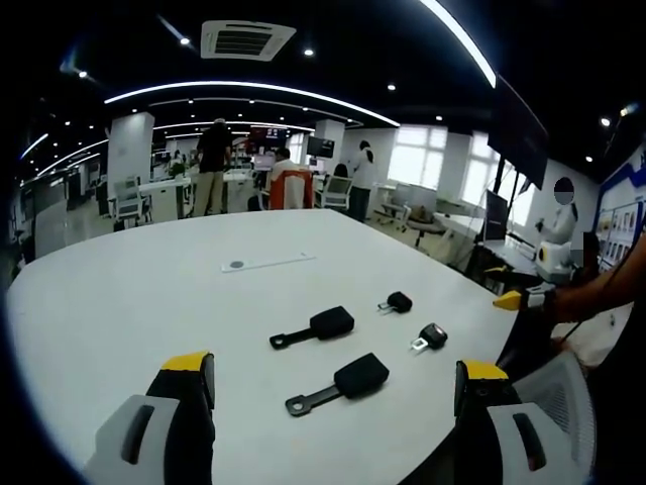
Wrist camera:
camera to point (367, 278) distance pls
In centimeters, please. 60.5 cm from the camera.
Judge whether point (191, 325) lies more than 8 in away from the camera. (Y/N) Y
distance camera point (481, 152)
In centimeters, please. Point (481, 152) sits about 339.7 cm away.
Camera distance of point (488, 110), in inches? 99.2 in, roughly.
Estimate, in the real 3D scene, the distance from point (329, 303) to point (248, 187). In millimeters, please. Somewhere around 3203 mm.
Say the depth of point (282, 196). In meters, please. Somewhere near 2.630 m.
